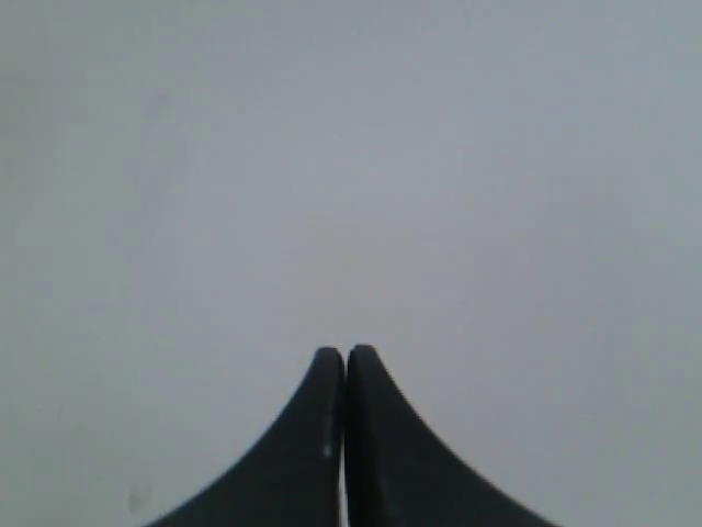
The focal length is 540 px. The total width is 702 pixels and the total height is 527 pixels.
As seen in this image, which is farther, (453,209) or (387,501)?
(453,209)

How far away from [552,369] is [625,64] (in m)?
0.227

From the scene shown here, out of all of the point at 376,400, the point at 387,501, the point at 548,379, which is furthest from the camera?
the point at 548,379

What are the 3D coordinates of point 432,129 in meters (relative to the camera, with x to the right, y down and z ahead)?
(0.061, -0.082, 0.396)

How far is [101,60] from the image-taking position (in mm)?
420

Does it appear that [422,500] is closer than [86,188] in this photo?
Yes

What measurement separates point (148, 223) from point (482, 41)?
0.922ft

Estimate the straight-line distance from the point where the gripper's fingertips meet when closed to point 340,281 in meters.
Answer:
0.261

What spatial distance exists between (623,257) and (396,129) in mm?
182

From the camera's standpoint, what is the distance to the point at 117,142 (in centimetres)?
40.8

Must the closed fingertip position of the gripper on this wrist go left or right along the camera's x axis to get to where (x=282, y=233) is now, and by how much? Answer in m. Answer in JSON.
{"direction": "left", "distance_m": 0.048}

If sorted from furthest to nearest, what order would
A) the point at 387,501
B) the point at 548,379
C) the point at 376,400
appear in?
the point at 548,379
the point at 376,400
the point at 387,501

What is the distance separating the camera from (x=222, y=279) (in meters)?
0.388

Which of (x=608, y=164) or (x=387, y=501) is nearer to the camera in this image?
(x=387, y=501)

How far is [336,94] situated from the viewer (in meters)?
0.405

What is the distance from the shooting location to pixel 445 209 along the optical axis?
38.6cm

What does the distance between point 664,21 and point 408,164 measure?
0.218 metres

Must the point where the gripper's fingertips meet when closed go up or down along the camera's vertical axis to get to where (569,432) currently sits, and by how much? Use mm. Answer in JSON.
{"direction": "down", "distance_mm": 94}

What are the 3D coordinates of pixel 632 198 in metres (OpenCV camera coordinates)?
(0.198, -0.030, 0.381)

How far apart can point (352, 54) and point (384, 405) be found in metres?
0.362

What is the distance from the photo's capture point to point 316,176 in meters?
0.395

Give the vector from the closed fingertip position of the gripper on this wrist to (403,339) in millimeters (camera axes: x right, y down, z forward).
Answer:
(37, 36, 253)

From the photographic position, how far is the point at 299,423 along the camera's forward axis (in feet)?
0.275

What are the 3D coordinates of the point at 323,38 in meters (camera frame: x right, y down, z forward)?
(-0.020, -0.154, 0.414)

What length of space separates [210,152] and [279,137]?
53 millimetres

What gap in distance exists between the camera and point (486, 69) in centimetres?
40.1

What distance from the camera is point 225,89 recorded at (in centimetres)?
41.1
